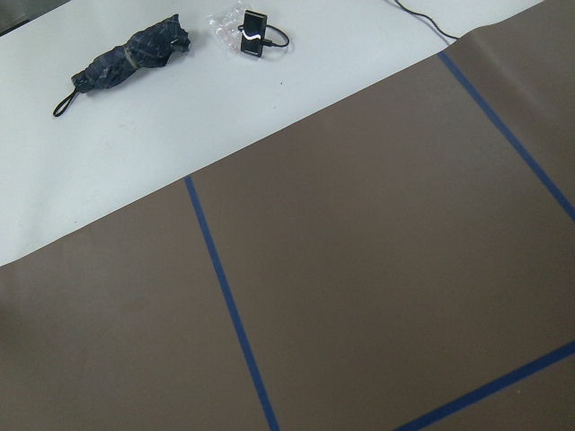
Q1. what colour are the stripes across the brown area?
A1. the stripes are dark blue.

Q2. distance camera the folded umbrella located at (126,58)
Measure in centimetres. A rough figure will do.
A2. 81

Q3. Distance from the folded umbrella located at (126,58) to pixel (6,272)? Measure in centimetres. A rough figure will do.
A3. 45

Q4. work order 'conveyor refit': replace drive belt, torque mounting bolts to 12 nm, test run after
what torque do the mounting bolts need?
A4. 12 nm

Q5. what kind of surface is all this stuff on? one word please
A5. table

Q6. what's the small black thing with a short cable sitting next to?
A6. it's next to a dark folded umbrella.

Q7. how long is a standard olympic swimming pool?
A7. an olympic swimming pool is 50 metres long.

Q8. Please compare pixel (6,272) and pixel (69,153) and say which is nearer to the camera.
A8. pixel (6,272)

